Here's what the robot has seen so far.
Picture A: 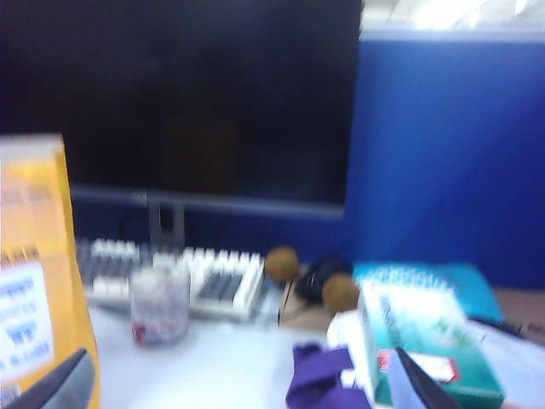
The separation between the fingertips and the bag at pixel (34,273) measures 26 centimeters.
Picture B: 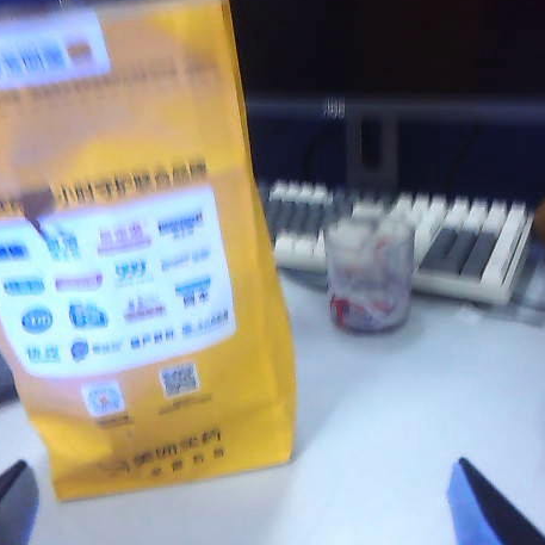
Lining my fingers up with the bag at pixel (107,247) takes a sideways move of 8 centimeters left.
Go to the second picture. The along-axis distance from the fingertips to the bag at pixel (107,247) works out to 16 centimeters.
